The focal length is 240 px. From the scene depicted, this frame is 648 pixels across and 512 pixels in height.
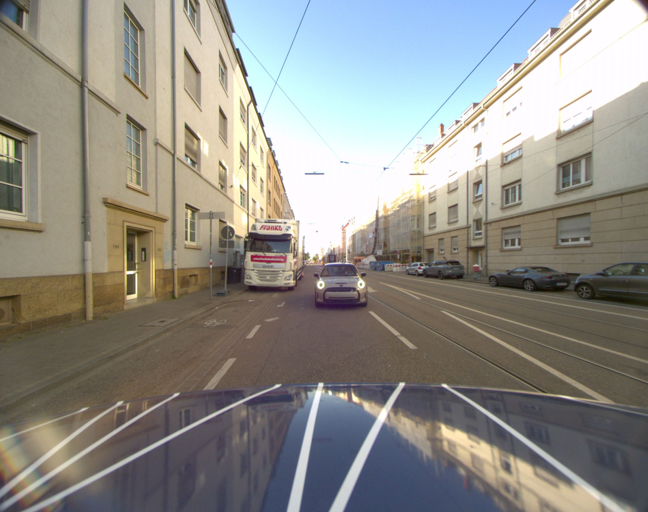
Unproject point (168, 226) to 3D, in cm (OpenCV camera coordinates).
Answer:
(-574, -107, 886)

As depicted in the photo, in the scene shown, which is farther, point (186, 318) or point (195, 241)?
point (195, 241)

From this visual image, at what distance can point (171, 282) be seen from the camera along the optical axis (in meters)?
8.87

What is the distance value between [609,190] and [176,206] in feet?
65.9

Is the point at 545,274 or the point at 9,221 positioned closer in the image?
the point at 9,221

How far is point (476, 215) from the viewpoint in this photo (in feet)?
71.3

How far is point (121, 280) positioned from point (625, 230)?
67.0ft

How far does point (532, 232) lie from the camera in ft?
53.3

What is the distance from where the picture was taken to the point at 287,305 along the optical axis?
892 centimetres

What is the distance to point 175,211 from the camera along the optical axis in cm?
940

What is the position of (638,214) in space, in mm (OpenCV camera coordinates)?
(14151, -1839, 11002)

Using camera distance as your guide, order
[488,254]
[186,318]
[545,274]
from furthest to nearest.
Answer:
[488,254] > [545,274] > [186,318]

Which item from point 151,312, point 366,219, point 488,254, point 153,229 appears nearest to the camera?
point 151,312

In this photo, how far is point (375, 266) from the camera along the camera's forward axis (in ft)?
130

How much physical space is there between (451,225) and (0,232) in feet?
94.1

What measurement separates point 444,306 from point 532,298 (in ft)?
18.1

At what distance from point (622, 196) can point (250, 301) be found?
17.8m

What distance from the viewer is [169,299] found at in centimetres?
872

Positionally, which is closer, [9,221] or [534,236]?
[9,221]

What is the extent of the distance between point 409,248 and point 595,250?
1924 centimetres

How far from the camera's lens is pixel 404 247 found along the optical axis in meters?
33.4

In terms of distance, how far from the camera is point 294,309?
8172 millimetres

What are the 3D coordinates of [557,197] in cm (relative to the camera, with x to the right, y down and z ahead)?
(1399, -347, 1462)
